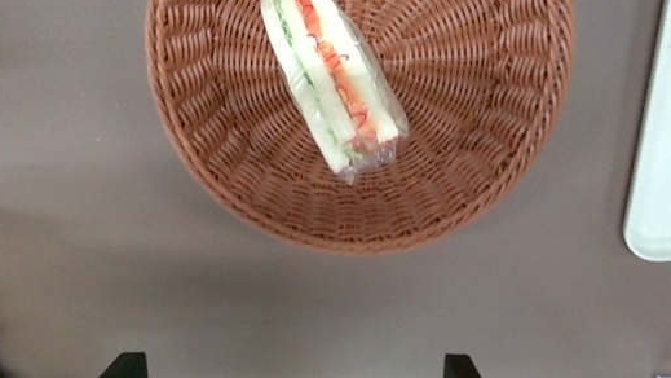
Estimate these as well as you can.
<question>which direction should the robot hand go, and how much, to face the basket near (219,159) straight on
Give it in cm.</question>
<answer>Move 7.9 centimeters left and 4.4 centimeters up.</answer>
